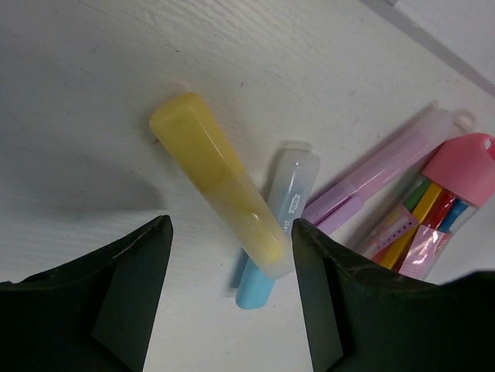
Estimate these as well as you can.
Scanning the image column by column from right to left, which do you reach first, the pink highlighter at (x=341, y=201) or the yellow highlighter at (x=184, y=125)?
the pink highlighter
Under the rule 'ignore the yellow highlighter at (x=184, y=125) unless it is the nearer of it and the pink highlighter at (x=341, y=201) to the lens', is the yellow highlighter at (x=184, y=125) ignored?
no
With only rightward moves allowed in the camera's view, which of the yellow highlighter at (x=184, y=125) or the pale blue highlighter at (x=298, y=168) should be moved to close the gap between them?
the yellow highlighter
